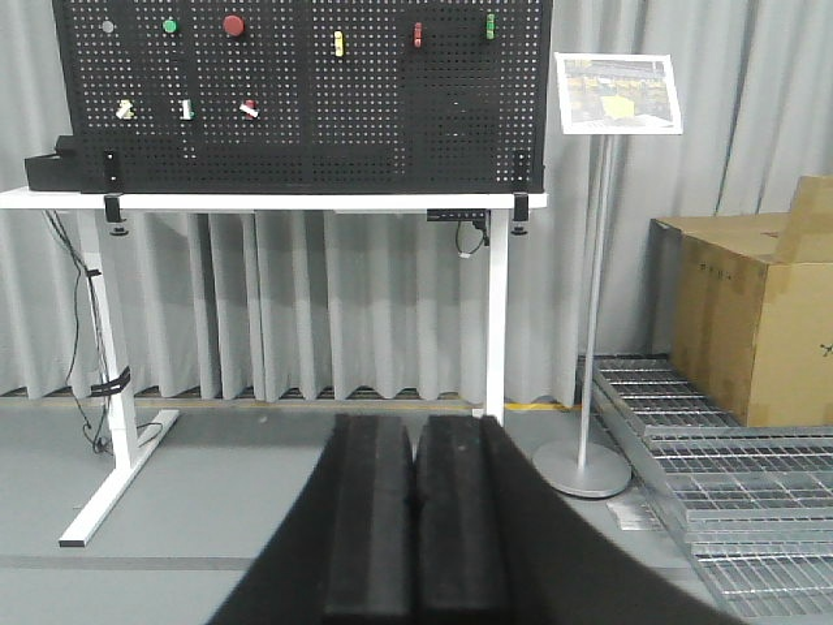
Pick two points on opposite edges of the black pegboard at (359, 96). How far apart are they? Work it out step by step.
Physical span: about 98.0 cm
Edges: (68, 96), (546, 96)
Span in pixels = 546 - 68 = 478 px
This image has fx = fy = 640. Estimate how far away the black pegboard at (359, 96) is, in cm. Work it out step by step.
Depth = focal length * physical span / span in pixels = 640 * 98.0 / 478 = 131.2 cm
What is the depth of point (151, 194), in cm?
139.7
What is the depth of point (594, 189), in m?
2.134
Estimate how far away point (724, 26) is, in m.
2.054
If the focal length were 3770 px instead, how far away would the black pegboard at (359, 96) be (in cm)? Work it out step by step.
Depth = focal length * physical span / span in pixels = 3770 * 98.0 / 478 = 772.9 cm
